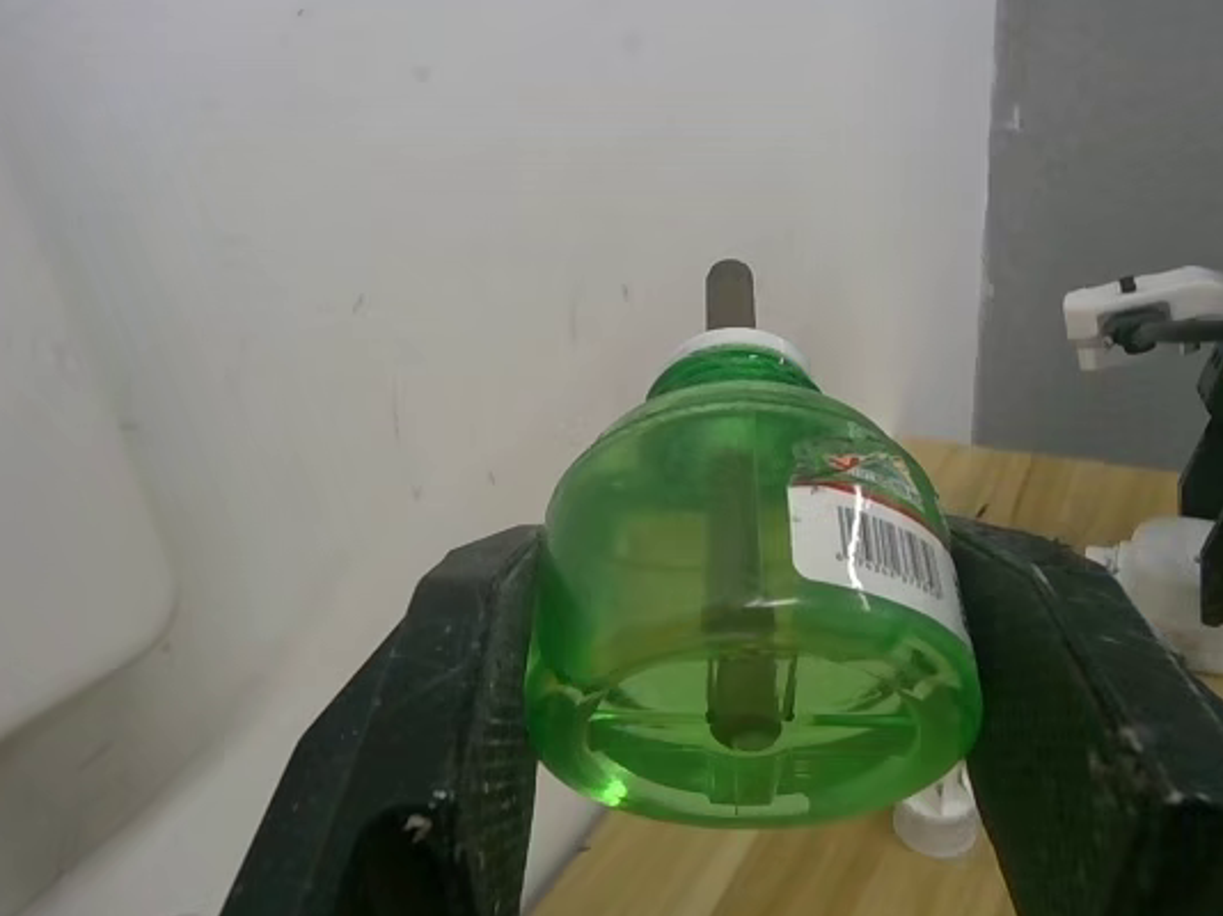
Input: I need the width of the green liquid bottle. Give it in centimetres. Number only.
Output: 4
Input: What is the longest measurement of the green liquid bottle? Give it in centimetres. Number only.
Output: 6
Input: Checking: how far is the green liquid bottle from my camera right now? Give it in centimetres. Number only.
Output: 7
